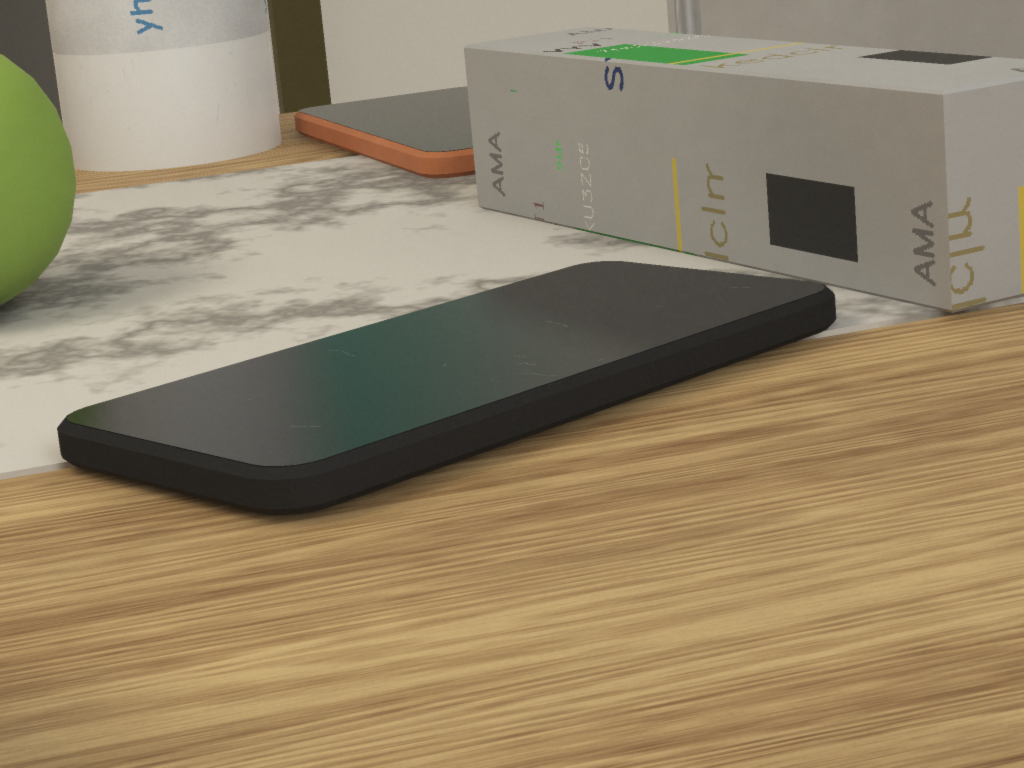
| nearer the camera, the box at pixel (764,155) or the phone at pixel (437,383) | the phone |
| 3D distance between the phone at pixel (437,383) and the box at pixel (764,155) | 13.1 cm |
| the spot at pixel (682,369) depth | 42.7 cm |
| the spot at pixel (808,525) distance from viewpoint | 34.5 cm |
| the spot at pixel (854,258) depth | 48.8 cm |
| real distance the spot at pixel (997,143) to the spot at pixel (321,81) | 318.2 cm |
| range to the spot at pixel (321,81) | 358.9 cm |
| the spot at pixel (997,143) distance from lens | 46.2 cm |
